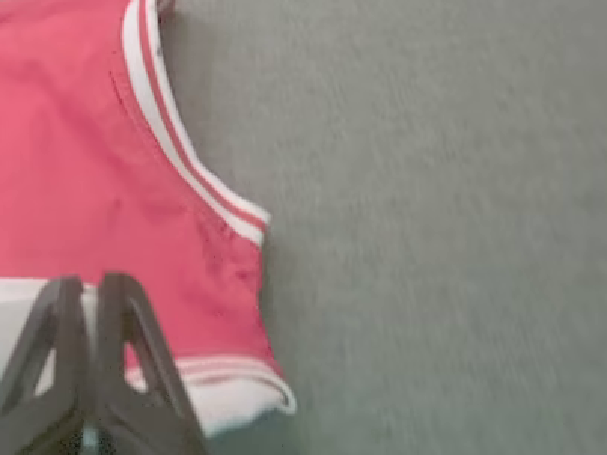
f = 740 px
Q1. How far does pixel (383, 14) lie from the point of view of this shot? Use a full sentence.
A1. Pixel (383, 14) has a depth from the camera of 34.4cm.

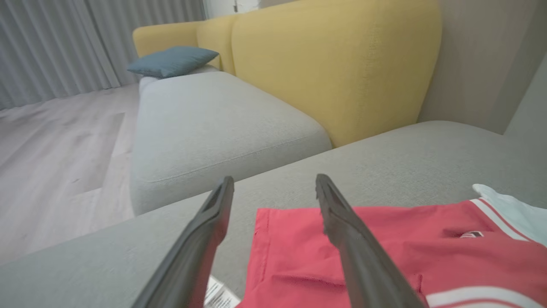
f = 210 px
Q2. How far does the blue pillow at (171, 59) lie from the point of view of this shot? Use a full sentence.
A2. The blue pillow at (171, 59) has a depth from the camera of 137.4cm.

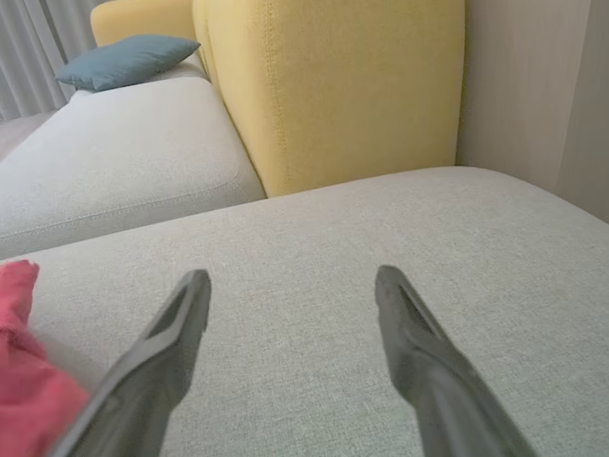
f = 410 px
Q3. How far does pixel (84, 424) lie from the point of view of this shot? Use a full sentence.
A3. Pixel (84, 424) has a depth from the camera of 6.2cm.

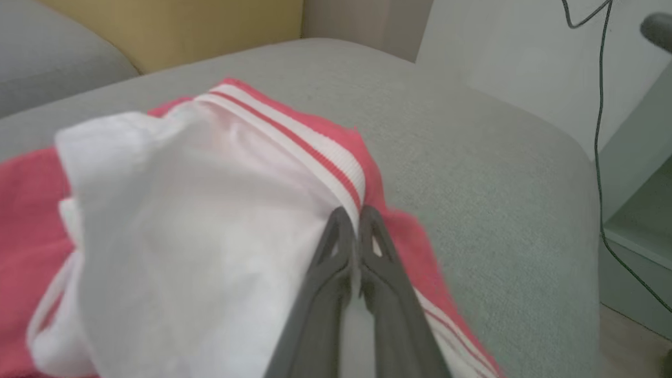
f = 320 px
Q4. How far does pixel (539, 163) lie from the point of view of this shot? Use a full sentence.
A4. Pixel (539, 163) has a depth from the camera of 36.3cm.

